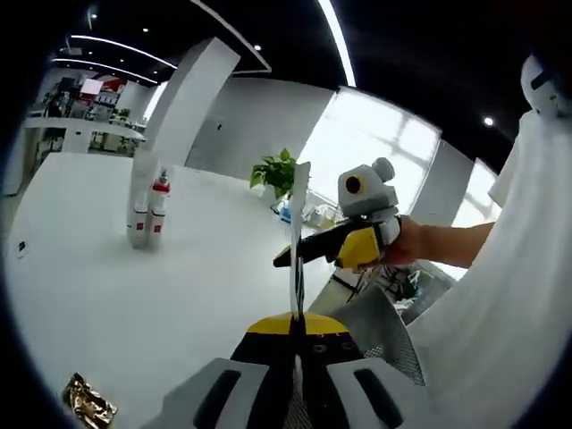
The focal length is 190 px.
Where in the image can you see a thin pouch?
[301, 206]

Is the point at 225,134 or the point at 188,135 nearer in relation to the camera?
the point at 188,135

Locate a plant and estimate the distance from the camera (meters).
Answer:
(277, 170), 1.133 meters

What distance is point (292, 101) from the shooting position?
98.71 inches

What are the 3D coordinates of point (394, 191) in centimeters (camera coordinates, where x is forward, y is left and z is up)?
(22.7, -13.5, 4.7)

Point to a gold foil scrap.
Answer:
(88, 402)

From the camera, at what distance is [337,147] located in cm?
240.5

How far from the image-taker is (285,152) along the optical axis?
1193 millimetres

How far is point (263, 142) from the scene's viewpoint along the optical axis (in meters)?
2.677

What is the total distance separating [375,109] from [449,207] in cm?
171.8

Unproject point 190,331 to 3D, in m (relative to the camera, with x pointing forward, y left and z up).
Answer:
(0.210, 0.149, -0.149)

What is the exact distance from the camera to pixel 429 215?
6.655ft

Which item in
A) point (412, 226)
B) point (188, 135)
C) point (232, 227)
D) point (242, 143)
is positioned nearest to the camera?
point (412, 226)

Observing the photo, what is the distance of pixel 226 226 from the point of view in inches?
23.83

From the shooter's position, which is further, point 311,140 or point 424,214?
point 311,140

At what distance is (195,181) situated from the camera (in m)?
0.909

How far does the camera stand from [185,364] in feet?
0.517

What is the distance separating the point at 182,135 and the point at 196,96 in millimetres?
622

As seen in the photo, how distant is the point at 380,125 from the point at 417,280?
204.5 cm

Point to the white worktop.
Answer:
(107, 286)

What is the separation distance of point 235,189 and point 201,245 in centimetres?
80.6
